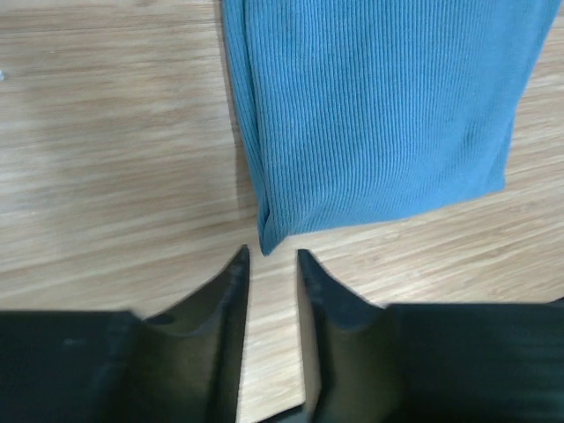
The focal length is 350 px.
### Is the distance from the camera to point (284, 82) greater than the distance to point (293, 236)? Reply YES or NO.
NO

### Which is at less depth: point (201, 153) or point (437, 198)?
Point (201, 153)

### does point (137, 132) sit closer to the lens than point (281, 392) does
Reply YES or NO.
YES

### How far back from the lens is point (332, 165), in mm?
Approx. 139 mm

